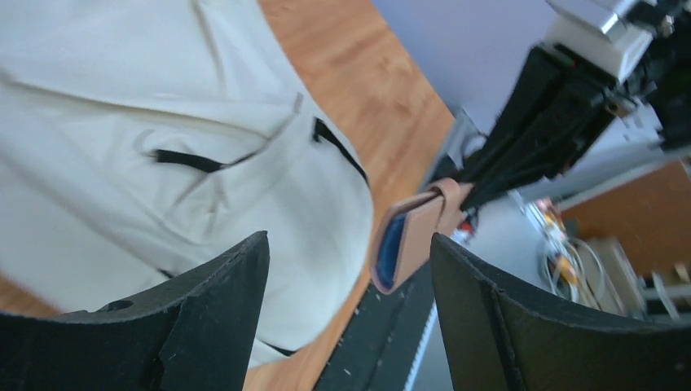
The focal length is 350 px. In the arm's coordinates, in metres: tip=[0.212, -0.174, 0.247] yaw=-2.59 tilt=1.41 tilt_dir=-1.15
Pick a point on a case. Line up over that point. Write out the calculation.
Case: pixel (412, 240)
Going straight down, the gripper lands at: (187, 311)
Gap right in the picture ≈ 0.094 m
Gap up in the picture ≈ 0.035 m
Picture right, in the arm's axes = (cos(yaw), sin(yaw)) = (cos(-2.59), sin(-2.59)) = (-0.852, -0.524)
Picture up, in the arm's axes = (-sin(yaw), cos(yaw)) = (0.524, -0.852)
Move = gap right * picture right + gap up * picture up = 0.094 * (-0.852, -0.524) + 0.035 * (0.524, -0.852) = (-0.062, -0.079) m
Goal = tip + move = (0.212, -0.174) + (-0.062, -0.079) = (0.150, -0.253) m
Length of the move = sqrt((-0.062)^2 + (-0.079)^2) = 0.100 m
Lined up before moving (within 0.02 m)? 0.100 >= 0.02, so no
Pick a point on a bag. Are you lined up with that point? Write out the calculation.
Bag: pixel (122, 107)
Going straight down, the gripper lands at: (187, 311)
Gap right in the picture ≈ -0.097 m
Gap up in the picture ≈ 0.119 m
Picture right, in the arm's axes = (cos(yaw), sin(yaw)) = (cos(-2.59), sin(-2.59)) = (-0.852, -0.524)
Picture up, in the arm's axes = (-sin(yaw), cos(yaw)) = (0.524, -0.852)
Move = gap right * picture right + gap up * picture up = -0.097 * (-0.852, -0.524) + 0.119 * (0.524, -0.852) = (0.145, -0.051) m
Goal = tip + move = (0.212, -0.174) + (0.145, -0.051) = (0.357, -0.225) m
Length of the move = sqrt(0.145^2 + (-0.051)^2) = 0.154 m
Lined up (within 0.02 m)? 0.154 >= 0.02, so no
